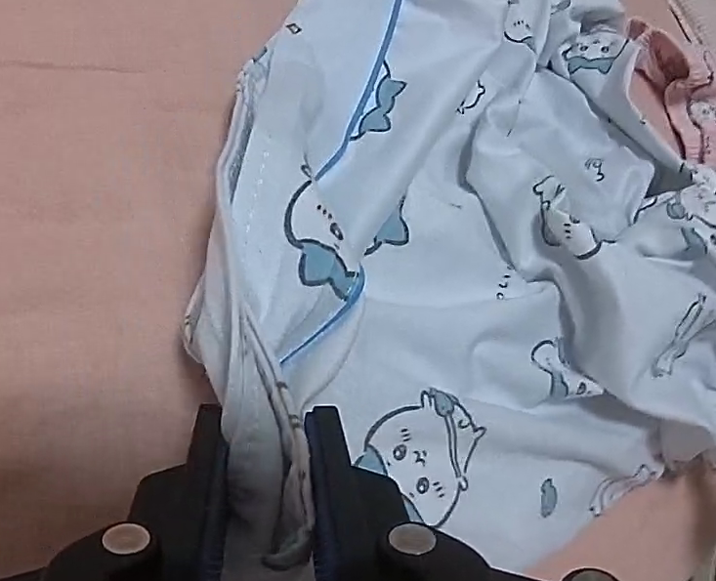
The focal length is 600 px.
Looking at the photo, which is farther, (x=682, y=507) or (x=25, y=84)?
(x=682, y=507)

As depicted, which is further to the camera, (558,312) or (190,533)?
(558,312)

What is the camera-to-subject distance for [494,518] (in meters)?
0.170

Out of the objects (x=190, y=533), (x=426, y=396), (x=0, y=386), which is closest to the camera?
(x=190, y=533)

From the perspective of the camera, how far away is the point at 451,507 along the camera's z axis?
0.163 m

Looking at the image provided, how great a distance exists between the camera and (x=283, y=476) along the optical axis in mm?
119

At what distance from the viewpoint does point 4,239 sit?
137mm

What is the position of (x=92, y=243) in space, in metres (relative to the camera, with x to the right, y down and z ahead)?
(-0.070, -0.012, 0.150)

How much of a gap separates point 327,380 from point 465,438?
46mm

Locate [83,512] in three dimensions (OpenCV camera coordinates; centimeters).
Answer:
(-6.4, 5.4, 12.8)

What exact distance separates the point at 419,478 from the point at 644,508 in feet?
0.412

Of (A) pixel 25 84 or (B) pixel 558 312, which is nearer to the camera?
(A) pixel 25 84

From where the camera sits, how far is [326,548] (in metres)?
0.087

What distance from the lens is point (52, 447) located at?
0.129 m

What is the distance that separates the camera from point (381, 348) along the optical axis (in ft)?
0.536

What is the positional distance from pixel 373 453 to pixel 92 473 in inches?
2.80

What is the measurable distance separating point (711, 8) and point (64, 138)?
0.675 meters

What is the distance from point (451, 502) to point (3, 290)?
13.3cm

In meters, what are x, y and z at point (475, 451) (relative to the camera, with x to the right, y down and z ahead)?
(0.035, 0.046, 0.169)

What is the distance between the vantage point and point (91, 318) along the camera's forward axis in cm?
14.4

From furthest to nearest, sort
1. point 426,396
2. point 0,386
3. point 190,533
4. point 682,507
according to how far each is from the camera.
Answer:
point 682,507
point 426,396
point 0,386
point 190,533

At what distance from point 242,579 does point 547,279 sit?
136 millimetres

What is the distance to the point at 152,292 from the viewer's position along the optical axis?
0.510ft
